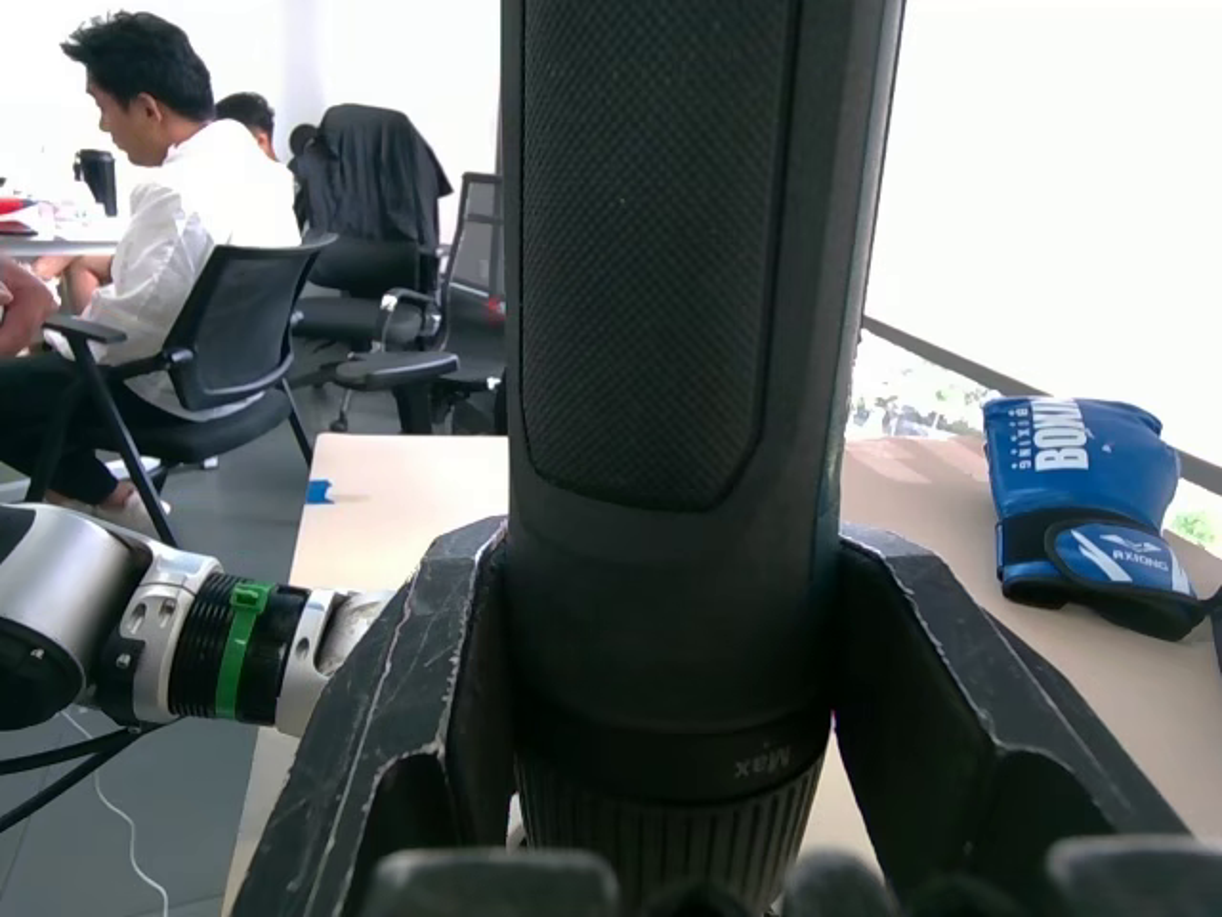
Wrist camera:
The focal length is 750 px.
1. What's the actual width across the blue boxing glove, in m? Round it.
0.14m
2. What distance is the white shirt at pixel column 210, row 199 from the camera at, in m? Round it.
1.47m
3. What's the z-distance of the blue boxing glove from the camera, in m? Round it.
0.63m
